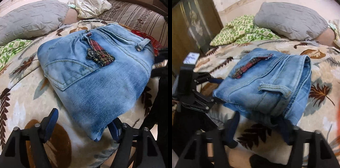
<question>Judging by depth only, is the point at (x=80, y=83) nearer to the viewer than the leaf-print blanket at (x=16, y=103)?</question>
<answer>Yes.</answer>
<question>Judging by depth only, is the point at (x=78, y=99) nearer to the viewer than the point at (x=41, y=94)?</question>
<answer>Yes.</answer>
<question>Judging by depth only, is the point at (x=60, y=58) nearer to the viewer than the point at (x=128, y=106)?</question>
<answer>No.</answer>
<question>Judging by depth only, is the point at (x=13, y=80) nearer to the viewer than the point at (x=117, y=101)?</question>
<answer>No.</answer>
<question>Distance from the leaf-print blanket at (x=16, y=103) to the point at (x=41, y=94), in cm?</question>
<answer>7.7</answer>
